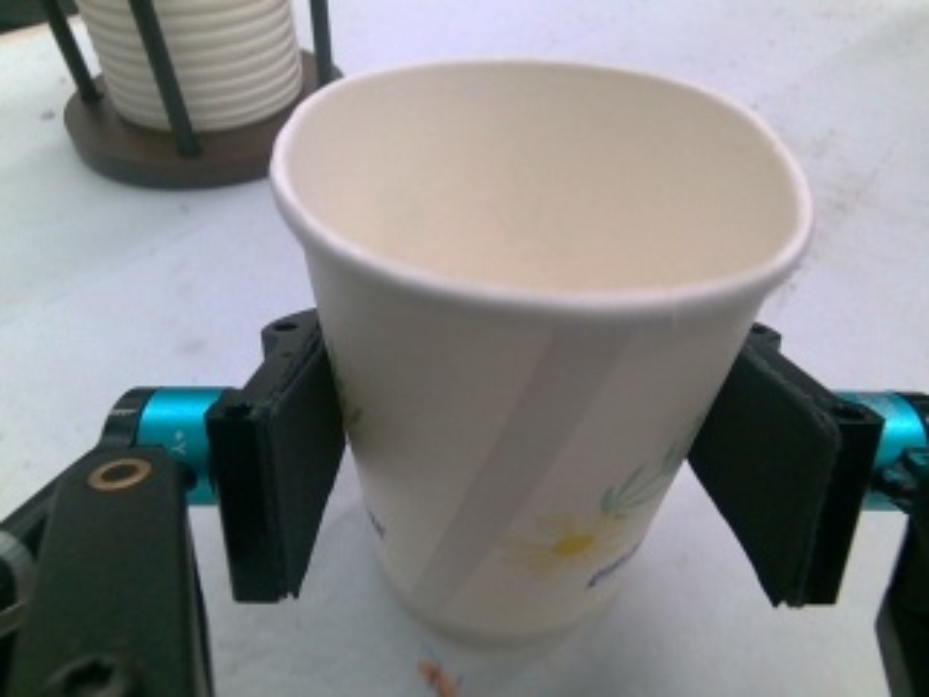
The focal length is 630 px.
The real width of the cup at [547, 210] is roughly 5.4 centimeters.
The depth at the cup at [547, 210] is 10.5 centimeters.
